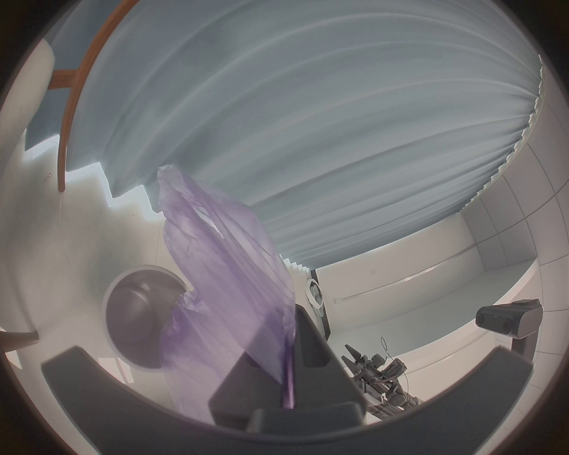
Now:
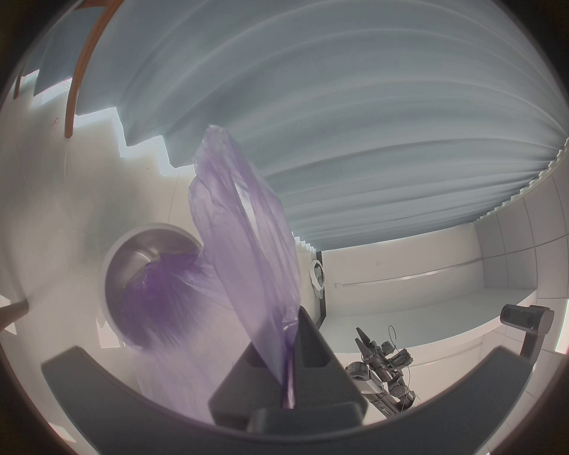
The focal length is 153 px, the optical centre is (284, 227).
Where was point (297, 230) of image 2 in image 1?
[285, 252]
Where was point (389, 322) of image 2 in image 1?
[395, 327]
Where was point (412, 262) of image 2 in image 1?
[407, 263]
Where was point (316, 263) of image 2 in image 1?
[312, 282]
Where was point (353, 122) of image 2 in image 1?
[307, 150]
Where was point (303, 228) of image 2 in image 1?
[290, 250]
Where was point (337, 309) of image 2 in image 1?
[340, 324]
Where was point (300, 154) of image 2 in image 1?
[265, 187]
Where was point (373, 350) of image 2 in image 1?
[362, 365]
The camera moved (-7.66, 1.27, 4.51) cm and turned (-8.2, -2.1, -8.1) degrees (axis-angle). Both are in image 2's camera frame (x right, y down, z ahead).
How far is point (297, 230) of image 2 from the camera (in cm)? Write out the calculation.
Match in image 1: (285, 252)
Lens distortion: small
With the camera's turn undone = (285, 252) rotated by (8.2, 2.1, 8.1) degrees = (289, 230)
Disparity in x = 289 − 297 = -8 px, too small to triangulate
Depth by eye ≈ 131.6 cm
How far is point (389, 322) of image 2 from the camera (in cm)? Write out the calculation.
Match in image 1: (395, 327)
Lens distortion: too large to triangulate
Depth by eye ≈ 149.9 cm
